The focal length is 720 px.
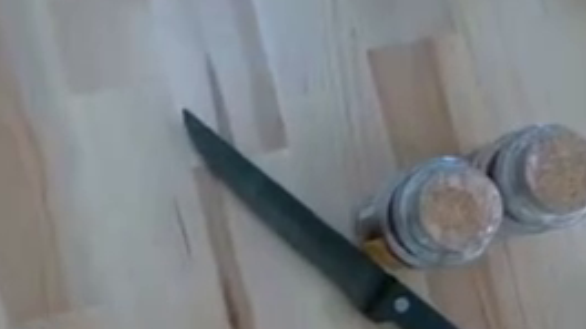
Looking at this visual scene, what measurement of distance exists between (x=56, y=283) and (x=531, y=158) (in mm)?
186

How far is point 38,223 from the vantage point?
0.284m

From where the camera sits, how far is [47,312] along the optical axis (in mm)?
278

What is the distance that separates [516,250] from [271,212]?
0.358 ft

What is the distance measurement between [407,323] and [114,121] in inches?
5.83

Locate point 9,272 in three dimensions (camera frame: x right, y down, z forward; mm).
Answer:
(-115, 43, 278)

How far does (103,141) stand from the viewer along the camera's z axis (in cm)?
29.7

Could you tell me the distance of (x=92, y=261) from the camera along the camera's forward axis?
28.6cm

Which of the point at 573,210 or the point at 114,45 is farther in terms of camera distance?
the point at 114,45

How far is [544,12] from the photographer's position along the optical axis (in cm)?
35.1

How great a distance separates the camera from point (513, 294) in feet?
1.061

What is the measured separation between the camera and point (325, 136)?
1.043 ft

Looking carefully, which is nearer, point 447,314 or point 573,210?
point 573,210

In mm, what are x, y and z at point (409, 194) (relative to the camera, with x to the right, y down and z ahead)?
(40, 11, 265)

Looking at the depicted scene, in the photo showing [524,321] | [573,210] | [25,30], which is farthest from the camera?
[524,321]

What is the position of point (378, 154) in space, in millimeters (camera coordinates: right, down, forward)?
(35, -4, 322)

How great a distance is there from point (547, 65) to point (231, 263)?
0.550 ft

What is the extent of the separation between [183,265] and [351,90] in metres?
0.106

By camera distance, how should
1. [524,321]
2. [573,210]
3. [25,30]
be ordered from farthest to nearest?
[524,321], [25,30], [573,210]

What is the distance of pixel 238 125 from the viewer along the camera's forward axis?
31.1cm

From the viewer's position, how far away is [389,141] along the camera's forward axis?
324 mm

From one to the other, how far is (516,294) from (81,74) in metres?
0.209
